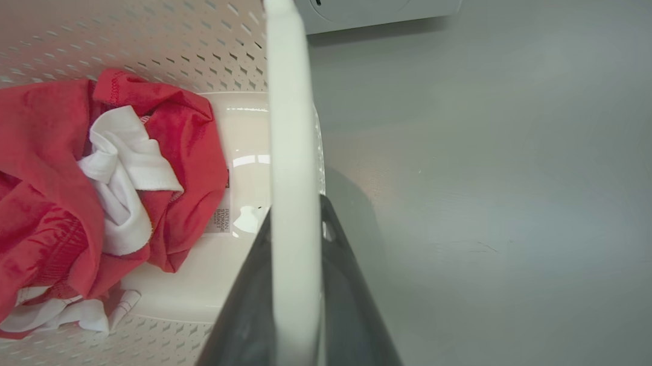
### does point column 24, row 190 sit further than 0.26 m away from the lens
No

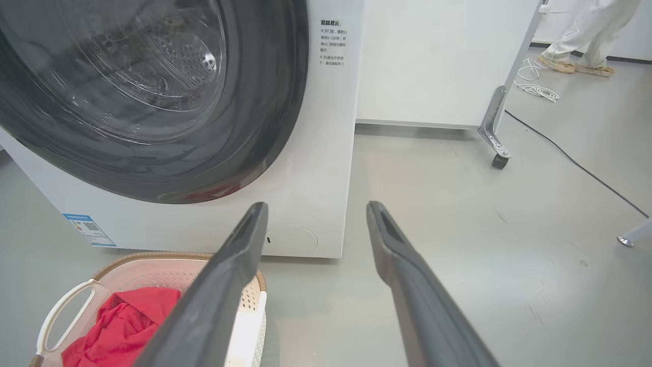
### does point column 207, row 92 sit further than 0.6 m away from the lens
No

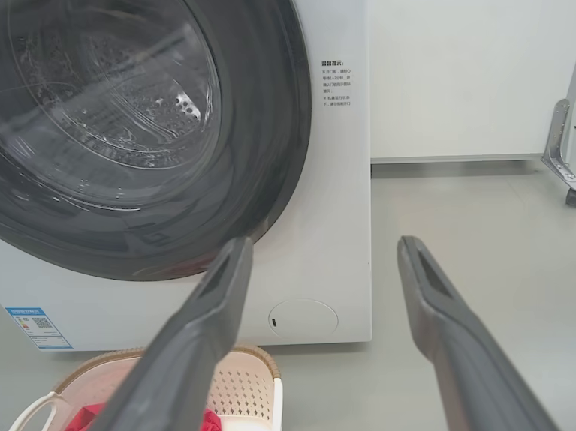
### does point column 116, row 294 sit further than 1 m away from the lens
No

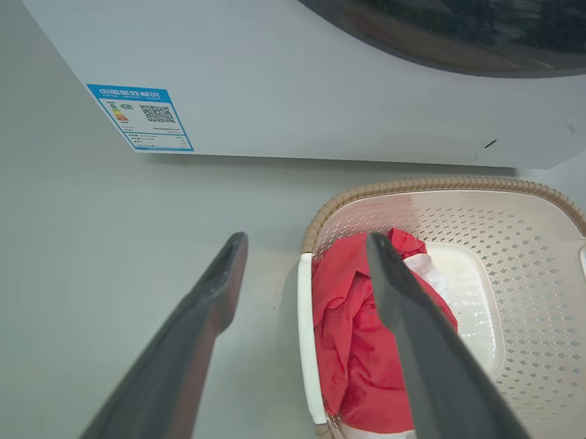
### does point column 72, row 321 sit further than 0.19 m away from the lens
Yes

